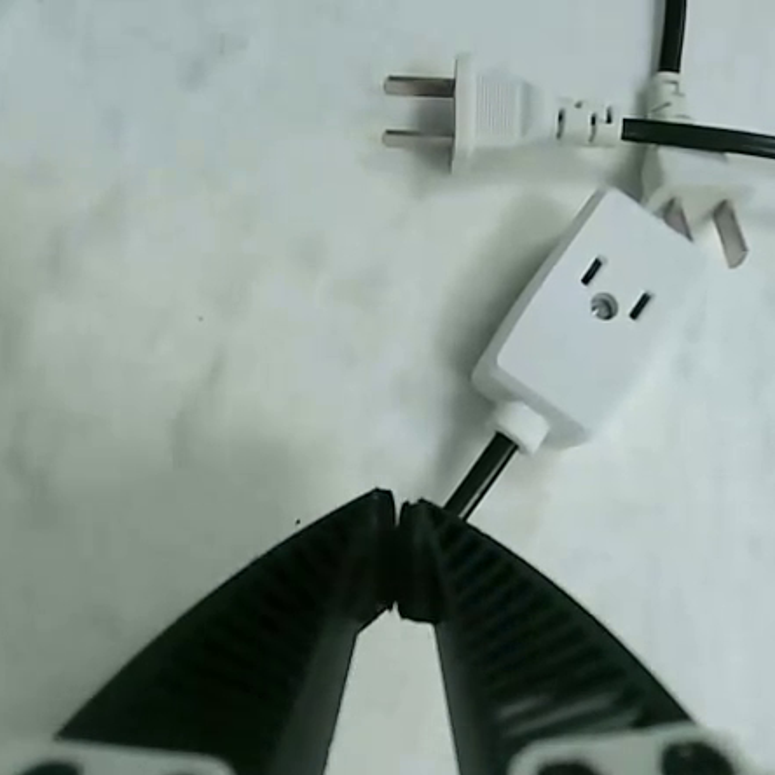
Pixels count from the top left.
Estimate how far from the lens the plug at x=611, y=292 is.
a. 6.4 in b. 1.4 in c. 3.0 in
a
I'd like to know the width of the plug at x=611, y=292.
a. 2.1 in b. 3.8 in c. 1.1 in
c
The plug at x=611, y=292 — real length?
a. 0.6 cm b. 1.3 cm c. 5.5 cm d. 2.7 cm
c
